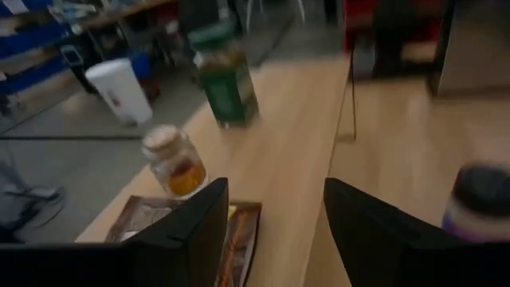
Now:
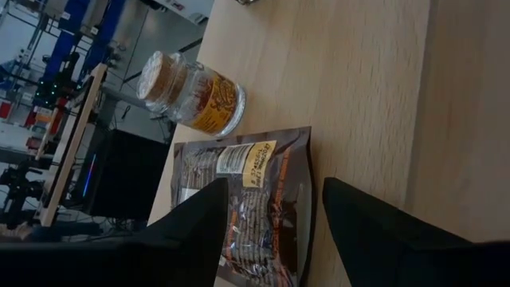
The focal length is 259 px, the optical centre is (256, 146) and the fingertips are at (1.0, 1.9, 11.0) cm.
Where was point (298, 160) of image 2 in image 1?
[251, 221]
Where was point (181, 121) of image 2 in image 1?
[156, 175]
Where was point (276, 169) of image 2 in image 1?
[236, 225]
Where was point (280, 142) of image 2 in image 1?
[241, 210]
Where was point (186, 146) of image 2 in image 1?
[143, 200]
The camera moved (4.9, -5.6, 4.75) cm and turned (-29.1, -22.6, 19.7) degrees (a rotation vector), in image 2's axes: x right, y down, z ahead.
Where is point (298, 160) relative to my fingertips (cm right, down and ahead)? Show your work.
In image 1: (251, 221)
Lens distortion: small
Corrected for the turn = (251, 221) rotated by (29.1, 22.6, -19.7) degrees = (362, 66)
Parallax in y = 66 - 160 = -94 px
Pixels from centre = 66 - 146 = -80 px
Depth = (focal length * move down - pixels from centre * move ahead) / parallax = (259 * (-5.6) - (-80) * 4.75) / (-94) = (-1450.4 - (-380)) / (-94) = -1070.4 / (-94) = 11.4 cm
Right of the camera = (x - centre x) * depth / focal length = (298 - 256) * 11.4 / 259 = 1.8 cm
Down from the camera = (y - centre y) * depth / focal length = (160 - 146) * 11.4 / 259 = 0.6 cm
From the fingertips = (right, down, depth) - fingertips = (1.8, 0.6, 11.4) - (1.0, 1.9, 11.0) = (0.8, -1.3, 0.4) cm
Between the fingers? maybe
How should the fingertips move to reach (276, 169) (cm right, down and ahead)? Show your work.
In image 1: (236, 225)
Lens distortion: small
Corrected for the turn = (236, 225) rotated by (29.1, 22.6, -19.7) degrees = (346, 75)
Parallax in y = 75 - 169 = -94 px
Pixels from centre = 75 - 146 = -71 px
Depth = (focal length * move down - pixels from centre * move ahead) / parallax = (259 * (-5.6) - (-71) * 4.75) / (-94) = (-1450.4 - (-337.25)) / (-94) = -1113.15 / (-94) = 11.8 cm
Right of the camera = (x - centre x) * depth / focal length = (276 - 256) * 11.8 / 259 = 0.9 cm
Down from the camera = (y - centre y) * depth / focal length = (169 - 146) * 11.8 / 259 = 1.0 cm
From the fingertips = (right, down, depth) - fingertips = (0.9, 1.0, 11.8) - (1.0, 1.9, 11.0) = (-0.1, -0.9, 0.8) cm
Between the fingers? maybe
